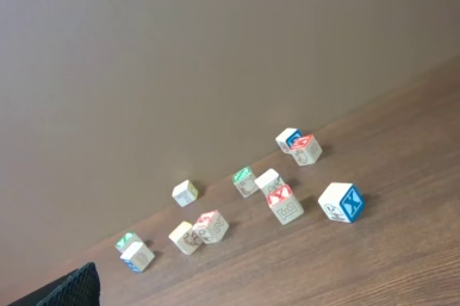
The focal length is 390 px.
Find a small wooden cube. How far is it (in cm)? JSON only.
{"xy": [211, 225], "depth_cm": 51.7}
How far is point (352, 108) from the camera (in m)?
0.642
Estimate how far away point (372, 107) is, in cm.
60.7
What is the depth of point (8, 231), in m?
0.762
